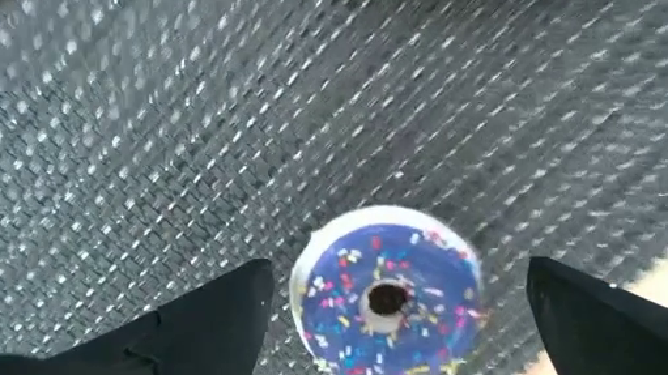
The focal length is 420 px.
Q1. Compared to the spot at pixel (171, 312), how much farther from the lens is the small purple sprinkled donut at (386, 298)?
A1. 3.0 cm

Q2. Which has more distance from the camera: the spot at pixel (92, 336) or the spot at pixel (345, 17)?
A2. The spot at pixel (92, 336)

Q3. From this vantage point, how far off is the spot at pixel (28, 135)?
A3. 11.8 cm

